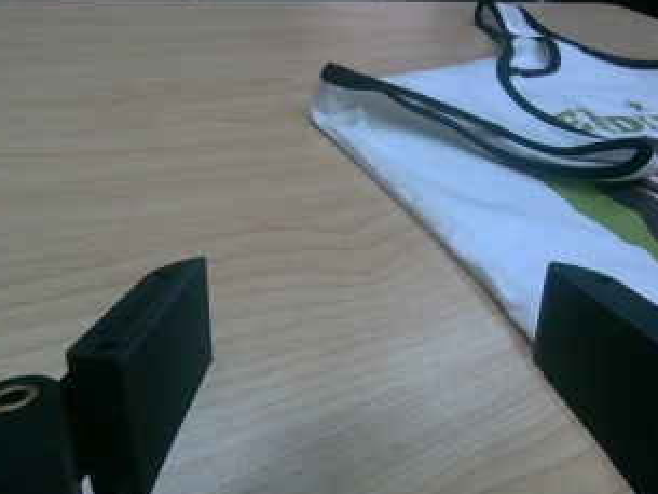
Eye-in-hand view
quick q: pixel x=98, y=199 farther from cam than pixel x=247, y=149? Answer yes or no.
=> No.
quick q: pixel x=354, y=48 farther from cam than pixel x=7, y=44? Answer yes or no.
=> Yes.
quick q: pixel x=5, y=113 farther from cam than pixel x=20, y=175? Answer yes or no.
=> Yes.
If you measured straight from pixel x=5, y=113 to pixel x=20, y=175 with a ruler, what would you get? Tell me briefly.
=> Between pixel x=5, y=113 and pixel x=20, y=175, the distance is 6.4 centimetres.
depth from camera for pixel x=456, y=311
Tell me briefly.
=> The range from the camera to pixel x=456, y=311 is 17.1 centimetres.
